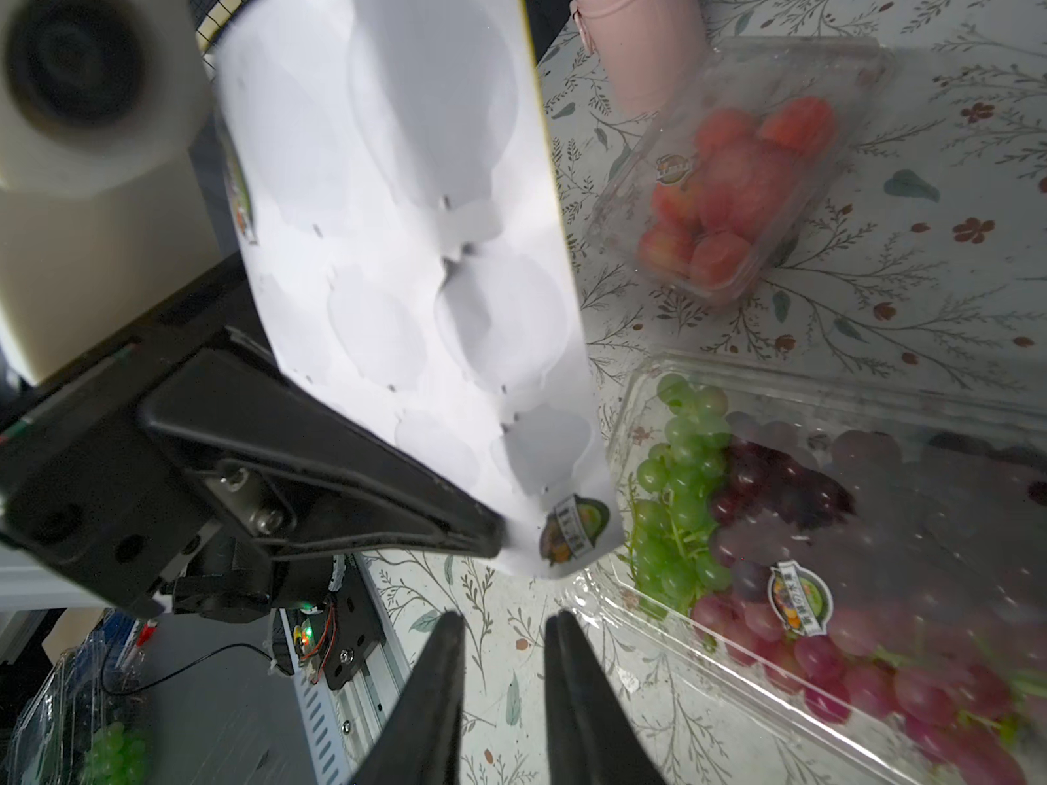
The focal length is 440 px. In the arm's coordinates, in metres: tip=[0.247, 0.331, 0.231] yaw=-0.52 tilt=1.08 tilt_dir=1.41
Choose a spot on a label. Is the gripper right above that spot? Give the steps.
Label: at (802, 603)
Going straight down, the gripper lands at: (709, 646)
Error right in the picture: about 0.050 m
Error up in the picture: about 0.013 m
Picture right, in the arm's axes = (cos(yaw), sin(yaw)) = (cos(-0.52), sin(-0.52)) = (0.868, -0.497)
Picture up, in the arm's axes = (-sin(yaw), cos(yaw)) = (0.497, 0.868)
Move = error right * picture right + error up * picture up = 0.050 * (0.868, -0.497) + 0.013 * (0.497, 0.868) = (0.050, -0.014) m
Goal = tip + move = (0.247, 0.331) + (0.050, -0.014) = (0.297, 0.317) m
Distance to move = sqrt(0.050^2 + (-0.014)^2) = 0.052 m
Lined up (within 0.02 m)? 0.052 >= 0.02, so no
